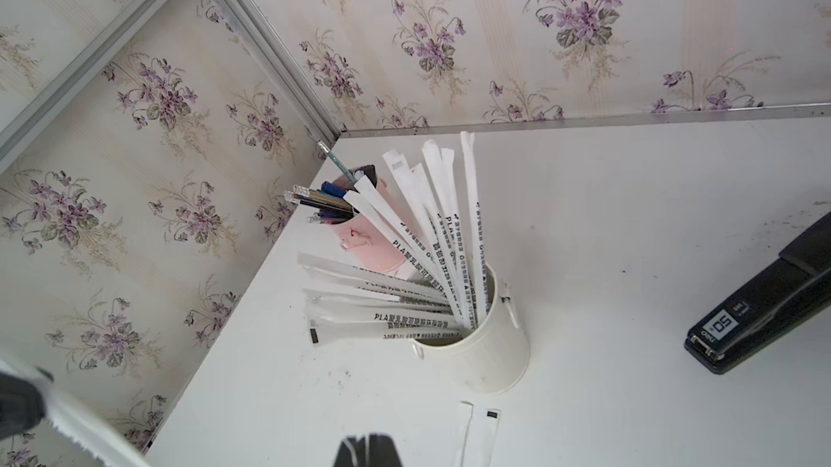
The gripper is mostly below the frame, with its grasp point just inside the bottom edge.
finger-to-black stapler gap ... 37 cm
